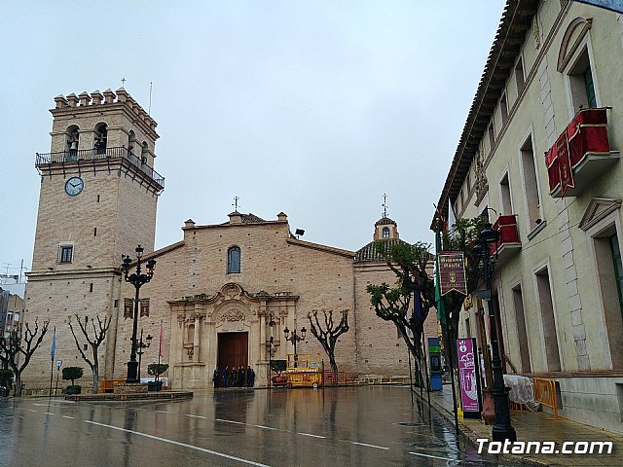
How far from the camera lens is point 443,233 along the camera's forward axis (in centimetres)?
1850

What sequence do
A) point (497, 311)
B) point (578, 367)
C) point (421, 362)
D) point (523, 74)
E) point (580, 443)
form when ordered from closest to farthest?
1. point (580, 443)
2. point (578, 367)
3. point (523, 74)
4. point (497, 311)
5. point (421, 362)

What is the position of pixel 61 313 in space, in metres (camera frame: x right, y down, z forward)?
(-18.27, 5.88, 39.97)

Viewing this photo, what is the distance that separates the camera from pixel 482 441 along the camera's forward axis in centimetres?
922

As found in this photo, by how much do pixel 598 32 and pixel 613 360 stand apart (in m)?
6.03

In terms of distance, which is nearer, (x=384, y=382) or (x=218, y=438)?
(x=218, y=438)

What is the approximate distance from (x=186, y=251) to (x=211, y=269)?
2491 mm

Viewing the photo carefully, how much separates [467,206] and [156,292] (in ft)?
86.2

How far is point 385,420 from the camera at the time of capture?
1334 cm

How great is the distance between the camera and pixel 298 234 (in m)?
47.6

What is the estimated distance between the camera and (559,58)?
11.8m

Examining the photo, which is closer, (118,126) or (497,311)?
(497,311)

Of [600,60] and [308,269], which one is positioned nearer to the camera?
[600,60]

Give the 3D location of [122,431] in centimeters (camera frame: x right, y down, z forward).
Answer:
(-387, 405, 1118)

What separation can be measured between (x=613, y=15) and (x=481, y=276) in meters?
9.78

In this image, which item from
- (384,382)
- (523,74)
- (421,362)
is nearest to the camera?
(523,74)

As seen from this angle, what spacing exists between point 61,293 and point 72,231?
4.71 meters

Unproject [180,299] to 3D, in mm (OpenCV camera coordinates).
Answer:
(-9751, 4894, 40688)

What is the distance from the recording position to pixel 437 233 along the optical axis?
640 inches

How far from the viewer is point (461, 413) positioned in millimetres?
13719

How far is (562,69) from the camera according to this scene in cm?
1166

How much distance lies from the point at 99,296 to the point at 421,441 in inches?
1372

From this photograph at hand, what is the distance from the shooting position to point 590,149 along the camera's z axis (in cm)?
960
